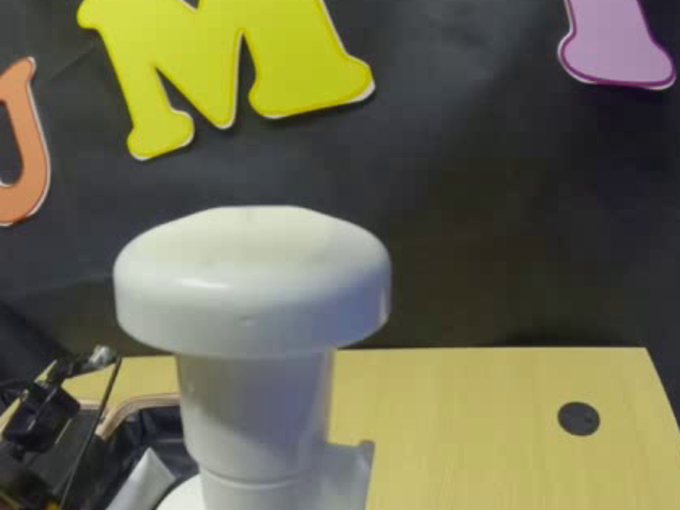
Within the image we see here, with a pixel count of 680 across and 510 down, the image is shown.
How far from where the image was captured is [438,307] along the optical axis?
28.86 inches

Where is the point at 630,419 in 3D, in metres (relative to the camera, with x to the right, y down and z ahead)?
(0.346, 0.181, 0.533)

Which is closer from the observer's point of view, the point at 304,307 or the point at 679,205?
the point at 304,307

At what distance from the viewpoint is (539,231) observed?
65.2cm

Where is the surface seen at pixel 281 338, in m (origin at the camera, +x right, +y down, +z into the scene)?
(-0.006, 0.010, 0.058)

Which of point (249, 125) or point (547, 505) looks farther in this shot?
point (249, 125)

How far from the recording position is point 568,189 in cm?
61.5

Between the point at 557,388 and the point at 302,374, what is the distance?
2.050 feet

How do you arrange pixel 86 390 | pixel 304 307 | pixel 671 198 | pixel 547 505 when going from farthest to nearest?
1. pixel 86 390
2. pixel 671 198
3. pixel 547 505
4. pixel 304 307

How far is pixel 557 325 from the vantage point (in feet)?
2.295

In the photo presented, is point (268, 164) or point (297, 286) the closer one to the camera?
point (297, 286)

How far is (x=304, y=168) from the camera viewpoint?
2.237 feet

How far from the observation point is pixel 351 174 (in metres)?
0.671

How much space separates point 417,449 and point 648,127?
517 millimetres

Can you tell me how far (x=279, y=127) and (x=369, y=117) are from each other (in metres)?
0.112

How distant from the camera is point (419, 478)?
511 mm

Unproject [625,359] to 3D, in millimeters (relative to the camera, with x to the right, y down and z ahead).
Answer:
(383, 122, 631)

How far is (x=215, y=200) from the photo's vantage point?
729 mm

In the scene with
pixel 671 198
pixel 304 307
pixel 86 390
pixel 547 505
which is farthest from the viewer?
pixel 86 390

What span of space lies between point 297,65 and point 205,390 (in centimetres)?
62.1

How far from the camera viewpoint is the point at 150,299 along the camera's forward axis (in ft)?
0.193

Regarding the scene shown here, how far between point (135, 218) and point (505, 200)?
514 millimetres

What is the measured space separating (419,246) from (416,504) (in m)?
0.366
